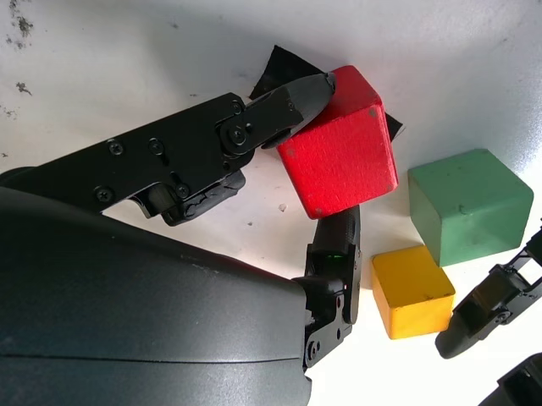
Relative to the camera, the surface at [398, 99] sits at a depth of one hundred seventy-six millimetres.
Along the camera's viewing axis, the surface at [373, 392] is three hundred seventy millimetres out.
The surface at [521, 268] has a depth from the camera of two hundred six millimetres.
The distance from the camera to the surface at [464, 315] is two hundred twenty millimetres.
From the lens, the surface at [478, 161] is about one hundred eighty-seven millimetres away.
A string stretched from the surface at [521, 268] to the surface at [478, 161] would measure seventy-seven millimetres.
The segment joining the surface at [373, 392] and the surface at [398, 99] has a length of three hundred thirty-three millimetres.
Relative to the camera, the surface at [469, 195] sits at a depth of one hundred seventy-two millimetres.
